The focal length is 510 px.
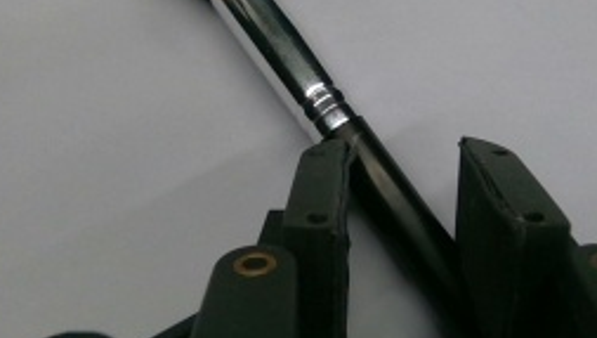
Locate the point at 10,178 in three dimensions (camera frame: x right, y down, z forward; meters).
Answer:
(-0.060, 0.002, 0.115)

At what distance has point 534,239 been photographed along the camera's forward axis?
67 mm

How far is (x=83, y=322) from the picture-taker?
10.5 cm

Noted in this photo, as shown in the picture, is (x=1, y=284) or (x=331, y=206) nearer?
(x=331, y=206)

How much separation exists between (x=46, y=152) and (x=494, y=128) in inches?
3.99

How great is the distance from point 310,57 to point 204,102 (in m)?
0.031

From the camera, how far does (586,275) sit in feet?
0.202

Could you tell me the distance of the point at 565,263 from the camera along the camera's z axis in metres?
0.067

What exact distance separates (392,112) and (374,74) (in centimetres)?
1.1

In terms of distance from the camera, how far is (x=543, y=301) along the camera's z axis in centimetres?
7.0

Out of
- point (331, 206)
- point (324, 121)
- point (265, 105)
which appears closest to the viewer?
point (331, 206)

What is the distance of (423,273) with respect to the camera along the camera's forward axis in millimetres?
89

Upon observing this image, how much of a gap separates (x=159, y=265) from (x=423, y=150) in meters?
0.062

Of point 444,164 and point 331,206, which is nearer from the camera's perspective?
point 331,206

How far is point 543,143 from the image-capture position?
0.117m

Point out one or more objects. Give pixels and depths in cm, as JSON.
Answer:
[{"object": "makeup brush", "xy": [289, 72], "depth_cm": 10.1}]

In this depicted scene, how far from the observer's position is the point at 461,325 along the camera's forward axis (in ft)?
0.291

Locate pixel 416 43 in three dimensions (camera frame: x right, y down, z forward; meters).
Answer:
(0.030, -0.032, 0.127)
